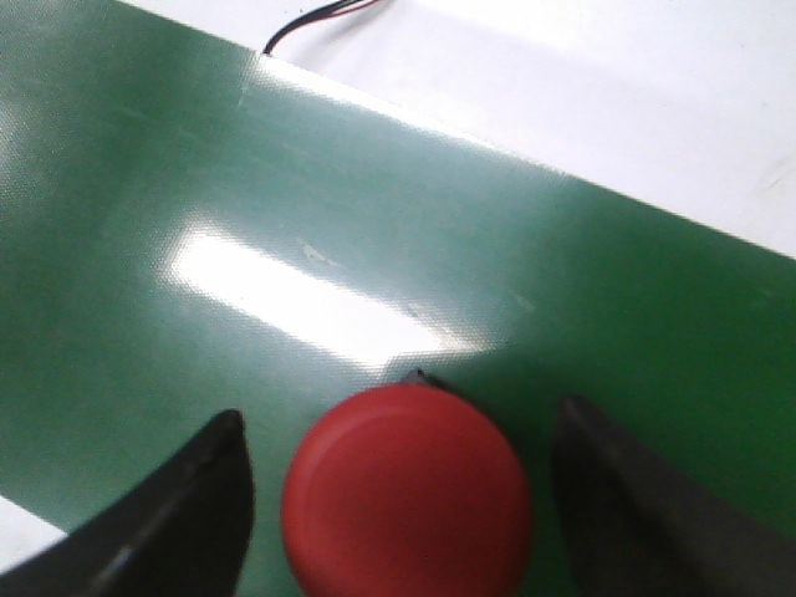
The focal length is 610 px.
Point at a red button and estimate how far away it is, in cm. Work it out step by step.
Position in the image: (407, 496)
Opposite edges: (285, 490), (529, 490)
Apparent size = 529 - 285 = 244 px
Actual size ≈ 4.3 cm
Depth = focal length · actual size / apparent size = 610 · 4.3 / 244 = 10.8 cm
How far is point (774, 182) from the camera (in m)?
0.238
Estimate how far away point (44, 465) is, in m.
0.176
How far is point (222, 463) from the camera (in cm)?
9.5
